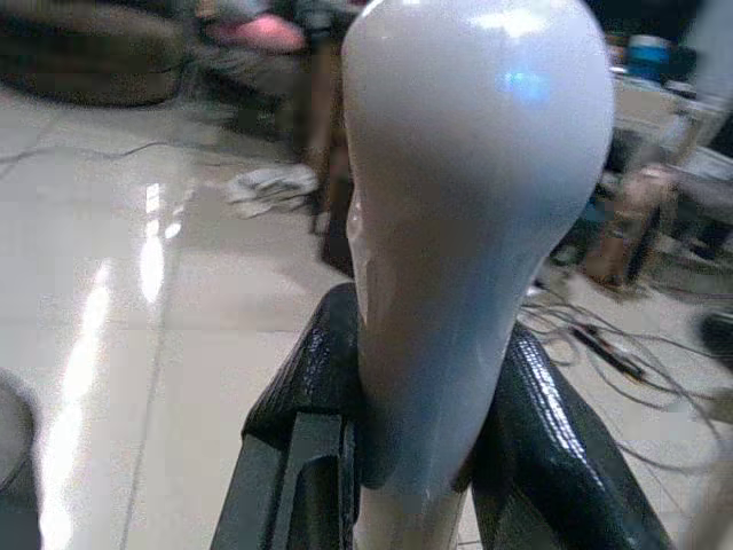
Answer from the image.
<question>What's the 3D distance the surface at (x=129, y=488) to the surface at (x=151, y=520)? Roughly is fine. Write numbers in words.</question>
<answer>Seven centimetres</answer>
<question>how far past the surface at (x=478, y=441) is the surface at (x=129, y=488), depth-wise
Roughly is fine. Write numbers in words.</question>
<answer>Sixty-seven centimetres</answer>
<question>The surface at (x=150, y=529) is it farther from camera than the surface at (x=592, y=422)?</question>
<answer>Yes</answer>
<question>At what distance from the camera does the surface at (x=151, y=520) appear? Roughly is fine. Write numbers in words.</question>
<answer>Seventy centimetres</answer>
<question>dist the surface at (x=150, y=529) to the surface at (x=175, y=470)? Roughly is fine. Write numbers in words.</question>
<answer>Ten centimetres</answer>
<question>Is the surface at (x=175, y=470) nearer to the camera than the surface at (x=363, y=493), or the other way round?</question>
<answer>The surface at (x=363, y=493)</answer>
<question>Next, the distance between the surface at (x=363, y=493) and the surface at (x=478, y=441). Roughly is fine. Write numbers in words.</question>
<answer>Two centimetres</answer>
